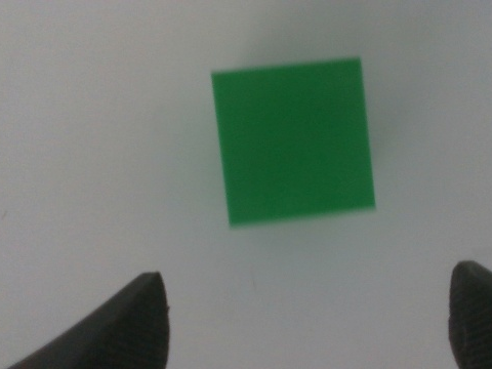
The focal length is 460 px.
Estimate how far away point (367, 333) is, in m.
0.207
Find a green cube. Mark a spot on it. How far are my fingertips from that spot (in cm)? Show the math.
Where the fingertips would meet: at (317, 298), depth: about 11.9 cm
Green cube: at (290, 107), depth: about 14.8 cm
Forward = object depth - fingertip depth = 14.8 - 11.9 = 2.9 cm
Right of the fingertips: about -0.8 cm
Down from the fingertips: about -5.4 cm
Straight-line distance = sqrt(forward^2 + right^2 + down^2) = sqrt(2.9^2 + (-0.8)^2 + (-5.4)^2) = 6.2 cm
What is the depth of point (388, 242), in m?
0.207
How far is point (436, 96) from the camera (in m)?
0.206
